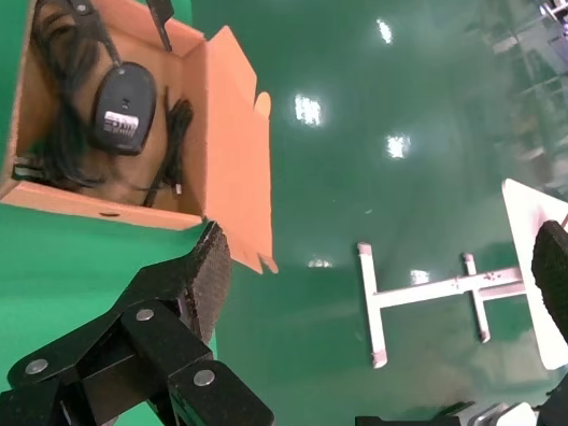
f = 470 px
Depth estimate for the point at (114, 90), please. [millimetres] 501 millimetres
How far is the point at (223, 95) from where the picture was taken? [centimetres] 60.9 centimetres
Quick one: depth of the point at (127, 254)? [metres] 0.514 metres
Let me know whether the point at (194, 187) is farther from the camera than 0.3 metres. Yes
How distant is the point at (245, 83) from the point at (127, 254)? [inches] 12.1 inches
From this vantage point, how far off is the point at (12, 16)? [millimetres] 500 millimetres
